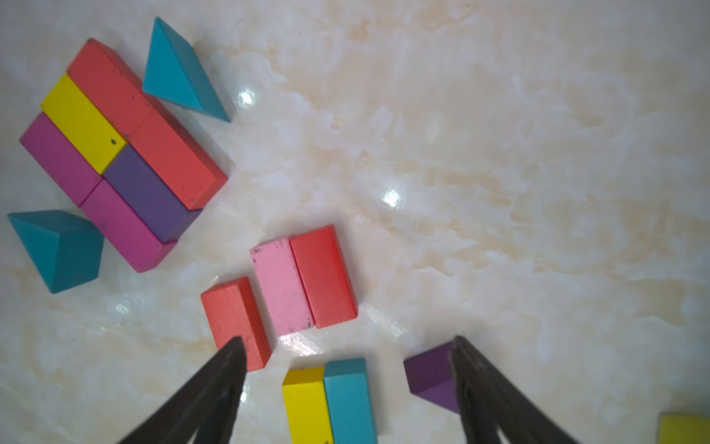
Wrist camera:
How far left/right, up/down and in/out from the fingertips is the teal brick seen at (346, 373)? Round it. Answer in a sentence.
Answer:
Shift 0 centimetres left, 8 centimetres down and 4 centimetres forward.
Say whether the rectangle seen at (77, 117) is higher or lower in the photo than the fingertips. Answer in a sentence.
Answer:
The rectangle seen at (77, 117) is higher in the photo.
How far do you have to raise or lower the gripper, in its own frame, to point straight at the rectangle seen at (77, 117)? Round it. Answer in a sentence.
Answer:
That's 7 centimetres up, gripper frame.
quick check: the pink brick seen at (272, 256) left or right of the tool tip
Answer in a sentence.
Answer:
For the pink brick seen at (272, 256), it's left.
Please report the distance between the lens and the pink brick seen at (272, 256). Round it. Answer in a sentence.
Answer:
The depth is 17 centimetres.
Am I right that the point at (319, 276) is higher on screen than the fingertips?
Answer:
Yes.
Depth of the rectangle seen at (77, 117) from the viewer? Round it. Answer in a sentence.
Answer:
Its depth is about 17 centimetres.
